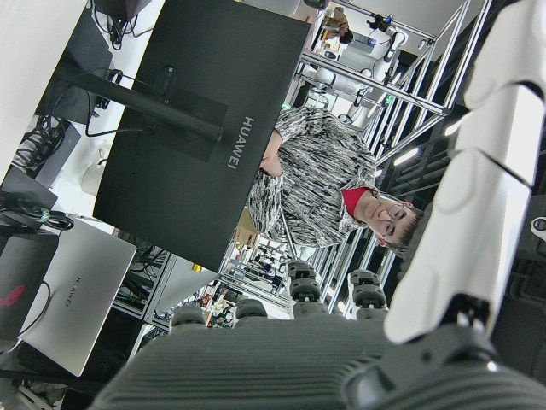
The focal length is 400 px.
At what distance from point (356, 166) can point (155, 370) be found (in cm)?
150.2

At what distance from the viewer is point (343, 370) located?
96 mm

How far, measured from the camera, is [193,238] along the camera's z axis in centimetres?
81.9

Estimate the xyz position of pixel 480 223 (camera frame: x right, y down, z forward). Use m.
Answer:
(0.046, 0.003, 0.087)

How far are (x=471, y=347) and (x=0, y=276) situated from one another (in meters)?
0.864

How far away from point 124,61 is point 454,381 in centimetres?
103.5

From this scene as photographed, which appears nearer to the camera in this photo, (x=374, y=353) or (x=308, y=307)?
(x=374, y=353)

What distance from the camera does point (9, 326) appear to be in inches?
32.53

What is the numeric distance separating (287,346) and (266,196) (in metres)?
1.365

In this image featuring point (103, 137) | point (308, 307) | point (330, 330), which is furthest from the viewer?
point (103, 137)

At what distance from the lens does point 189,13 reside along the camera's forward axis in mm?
817

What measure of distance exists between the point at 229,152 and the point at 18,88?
0.363 m

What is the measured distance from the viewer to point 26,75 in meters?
0.579

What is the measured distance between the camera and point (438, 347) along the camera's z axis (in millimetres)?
82

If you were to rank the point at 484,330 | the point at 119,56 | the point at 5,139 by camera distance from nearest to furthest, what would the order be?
the point at 484,330
the point at 5,139
the point at 119,56

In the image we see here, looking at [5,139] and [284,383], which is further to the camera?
[5,139]

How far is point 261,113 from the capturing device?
0.781m

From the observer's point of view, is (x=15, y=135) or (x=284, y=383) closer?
(x=284, y=383)

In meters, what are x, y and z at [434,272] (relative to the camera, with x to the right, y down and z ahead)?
(0.036, 0.014, 0.089)

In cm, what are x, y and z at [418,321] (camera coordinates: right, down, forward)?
(3.2, 2.5, 8.8)

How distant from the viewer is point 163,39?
2.705ft

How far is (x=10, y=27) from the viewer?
52.1cm
